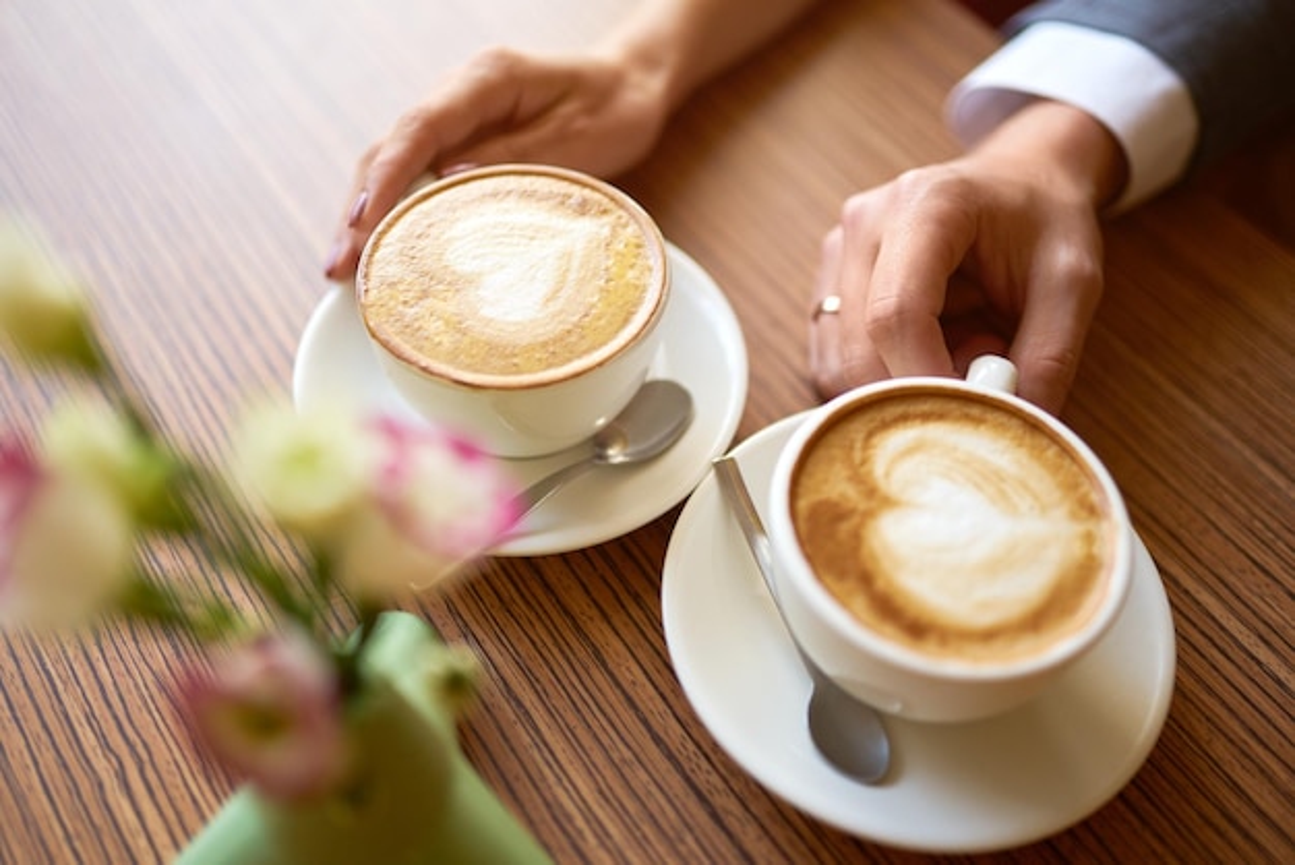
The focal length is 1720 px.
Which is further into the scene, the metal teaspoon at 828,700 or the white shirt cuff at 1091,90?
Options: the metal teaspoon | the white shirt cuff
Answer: the white shirt cuff
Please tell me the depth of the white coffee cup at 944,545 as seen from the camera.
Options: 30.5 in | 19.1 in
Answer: 19.1 in
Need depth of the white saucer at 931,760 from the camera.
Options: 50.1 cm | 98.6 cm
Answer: 50.1 cm
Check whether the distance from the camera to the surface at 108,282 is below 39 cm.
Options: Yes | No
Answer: No
